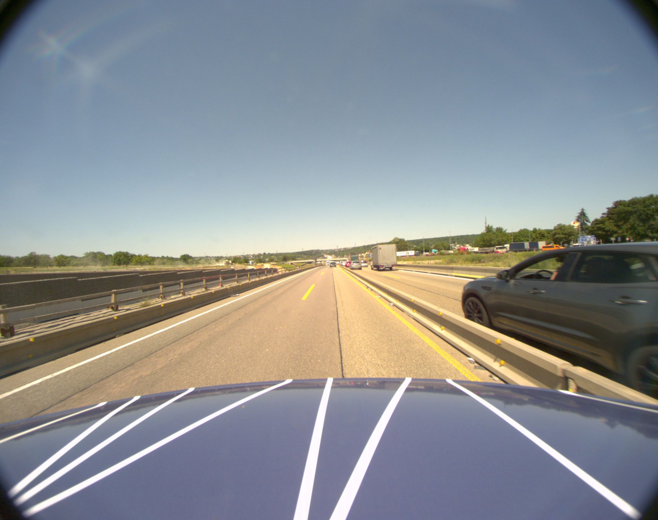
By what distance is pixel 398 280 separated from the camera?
16.9 m

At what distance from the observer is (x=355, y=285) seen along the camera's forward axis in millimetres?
14705

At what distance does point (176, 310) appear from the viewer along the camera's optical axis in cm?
770

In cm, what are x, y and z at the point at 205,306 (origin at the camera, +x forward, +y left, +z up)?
(922, 499, -176)

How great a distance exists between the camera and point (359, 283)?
16036mm

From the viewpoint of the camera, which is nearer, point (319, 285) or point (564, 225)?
point (319, 285)

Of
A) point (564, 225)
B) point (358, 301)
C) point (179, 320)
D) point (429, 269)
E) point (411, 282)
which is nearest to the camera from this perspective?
point (179, 320)

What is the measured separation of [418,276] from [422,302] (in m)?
11.6

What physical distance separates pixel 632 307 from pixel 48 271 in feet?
364

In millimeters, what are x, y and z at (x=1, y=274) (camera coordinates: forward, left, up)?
(57950, 82530, -3012)

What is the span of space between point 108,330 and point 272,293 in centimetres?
754

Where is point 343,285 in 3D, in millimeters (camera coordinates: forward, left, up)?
(15183, -878, -1483)

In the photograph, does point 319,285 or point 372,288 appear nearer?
point 372,288

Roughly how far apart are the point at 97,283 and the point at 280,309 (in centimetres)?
4245

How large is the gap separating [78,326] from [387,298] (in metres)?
12.2

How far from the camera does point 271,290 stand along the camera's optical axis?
14056 millimetres

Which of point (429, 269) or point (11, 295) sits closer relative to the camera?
point (429, 269)

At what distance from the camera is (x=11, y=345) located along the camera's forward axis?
23.6 feet

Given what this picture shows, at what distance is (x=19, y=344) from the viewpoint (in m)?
7.34

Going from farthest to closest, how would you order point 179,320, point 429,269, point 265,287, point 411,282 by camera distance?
point 429,269
point 265,287
point 411,282
point 179,320

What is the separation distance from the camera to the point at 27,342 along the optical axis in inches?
295

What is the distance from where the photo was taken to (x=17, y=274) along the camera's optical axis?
61.0 m

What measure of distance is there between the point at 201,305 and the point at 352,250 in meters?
64.8
